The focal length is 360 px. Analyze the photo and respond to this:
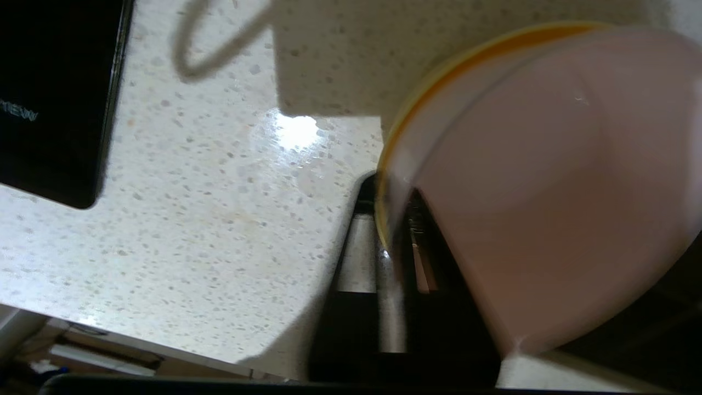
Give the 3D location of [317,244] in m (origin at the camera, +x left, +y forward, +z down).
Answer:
(0.021, 0.212, 0.025)

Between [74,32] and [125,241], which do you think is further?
[125,241]

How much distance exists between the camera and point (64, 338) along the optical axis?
1.47 metres

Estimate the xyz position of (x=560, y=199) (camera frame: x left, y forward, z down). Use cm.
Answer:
(-10.3, 17.4, -0.2)

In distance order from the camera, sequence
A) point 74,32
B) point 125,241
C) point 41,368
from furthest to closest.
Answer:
point 41,368 → point 125,241 → point 74,32

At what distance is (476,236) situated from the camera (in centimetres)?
17.8

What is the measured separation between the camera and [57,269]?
0.703 feet

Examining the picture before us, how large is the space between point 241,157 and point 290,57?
56 mm

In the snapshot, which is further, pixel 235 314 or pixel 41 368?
pixel 41 368

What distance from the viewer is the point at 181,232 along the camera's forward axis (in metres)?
0.20

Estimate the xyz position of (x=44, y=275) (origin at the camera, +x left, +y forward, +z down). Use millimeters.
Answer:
(189, 216, 44)

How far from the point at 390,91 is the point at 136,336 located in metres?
0.24

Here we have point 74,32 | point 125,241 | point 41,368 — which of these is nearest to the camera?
point 74,32

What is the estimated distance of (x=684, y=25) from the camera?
0.516ft

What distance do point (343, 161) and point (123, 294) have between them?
0.554ft

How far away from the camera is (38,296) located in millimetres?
225

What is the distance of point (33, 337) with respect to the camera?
136.0 cm

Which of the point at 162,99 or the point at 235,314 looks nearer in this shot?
the point at 162,99

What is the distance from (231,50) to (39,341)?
1.87 metres

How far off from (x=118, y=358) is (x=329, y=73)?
5.817 ft

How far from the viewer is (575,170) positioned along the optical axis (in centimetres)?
16.8

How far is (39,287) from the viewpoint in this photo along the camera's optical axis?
22.1 centimetres

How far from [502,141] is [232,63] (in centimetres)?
12.7
